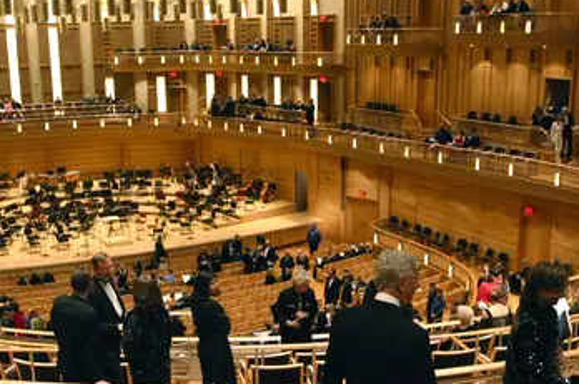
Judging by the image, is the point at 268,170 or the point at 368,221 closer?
the point at 368,221

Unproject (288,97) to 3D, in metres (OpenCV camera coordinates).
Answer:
(-0.05, -4.28, 35.88)

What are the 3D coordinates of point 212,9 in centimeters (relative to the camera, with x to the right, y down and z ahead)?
(-379, -887, 3870)

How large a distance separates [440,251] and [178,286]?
808cm

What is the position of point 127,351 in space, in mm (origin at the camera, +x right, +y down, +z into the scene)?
(-1336, 1313, 6270)

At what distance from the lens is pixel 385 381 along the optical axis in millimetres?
3542

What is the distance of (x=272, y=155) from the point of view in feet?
109

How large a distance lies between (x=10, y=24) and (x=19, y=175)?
7.97 metres

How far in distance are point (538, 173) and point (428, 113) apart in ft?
27.8

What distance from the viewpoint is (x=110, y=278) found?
6.56 metres

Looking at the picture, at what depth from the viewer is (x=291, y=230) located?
94.2 feet

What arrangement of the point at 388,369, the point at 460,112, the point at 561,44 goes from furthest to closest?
the point at 460,112 → the point at 561,44 → the point at 388,369

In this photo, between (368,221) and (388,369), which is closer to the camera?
(388,369)

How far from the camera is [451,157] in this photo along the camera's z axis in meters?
22.3

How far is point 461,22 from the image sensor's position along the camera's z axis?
23775 millimetres

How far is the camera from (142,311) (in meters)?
6.16

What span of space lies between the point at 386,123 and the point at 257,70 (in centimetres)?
818

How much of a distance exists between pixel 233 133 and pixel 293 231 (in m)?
5.58

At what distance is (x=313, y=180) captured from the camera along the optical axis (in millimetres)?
30476

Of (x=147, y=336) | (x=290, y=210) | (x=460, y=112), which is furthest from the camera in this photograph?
(x=290, y=210)

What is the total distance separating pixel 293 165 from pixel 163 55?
9.93 meters

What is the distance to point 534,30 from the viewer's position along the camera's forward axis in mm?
21699

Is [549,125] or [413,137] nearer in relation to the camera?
[549,125]
